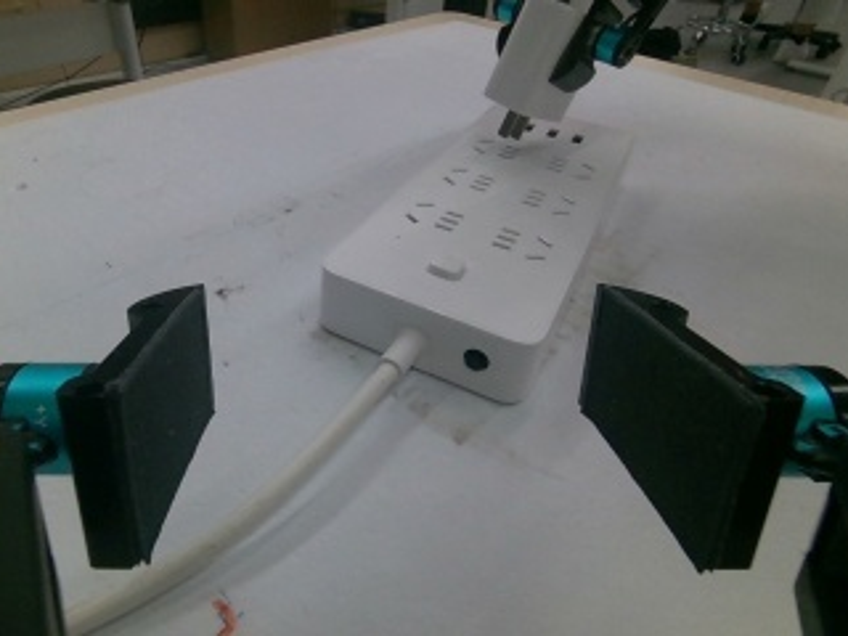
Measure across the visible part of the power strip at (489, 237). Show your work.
True size ≈ 8.6 cm
Edges: (393, 196), (576, 275)
Size in the image = √((576 − 393)² + (275 − 196)²) = 199 px
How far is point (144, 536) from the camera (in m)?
0.078
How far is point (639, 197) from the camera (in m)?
0.336
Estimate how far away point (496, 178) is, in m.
0.280
